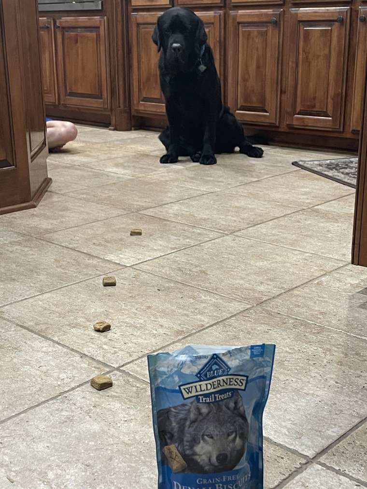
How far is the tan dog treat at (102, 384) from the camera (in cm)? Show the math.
Edges: (90, 382), (112, 382)
Actual size ≈ 4.4 cm
Size in pixels = 112 - 90 = 22 px
Focal length ≈ 630 px
Depth = focal length * actual size / size in pixels = 630 * 4.4 / 22 = 126.0 cm
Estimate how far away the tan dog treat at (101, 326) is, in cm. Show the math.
Edges: (93, 328), (111, 325)
Actual size ≈ 4.2 cm
Size in pixels = sqrt((111 - 93)^2 + (328 - 325)^2) = 18 px
Depth = focal length * actual size / size in pixels = 630 * 4.2 / 18 = 147.0 cm
